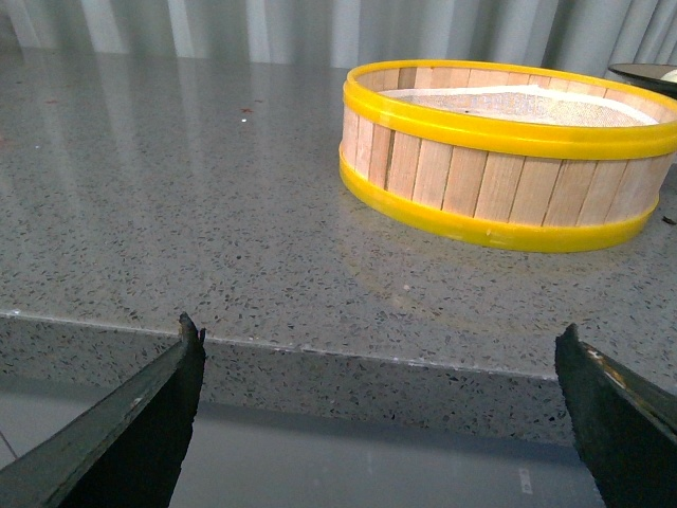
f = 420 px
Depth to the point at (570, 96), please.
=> 0.349m
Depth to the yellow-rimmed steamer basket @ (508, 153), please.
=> 0.204m
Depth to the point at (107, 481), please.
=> 0.064m
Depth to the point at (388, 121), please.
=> 0.231m
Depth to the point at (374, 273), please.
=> 0.207m
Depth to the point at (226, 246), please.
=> 0.222m
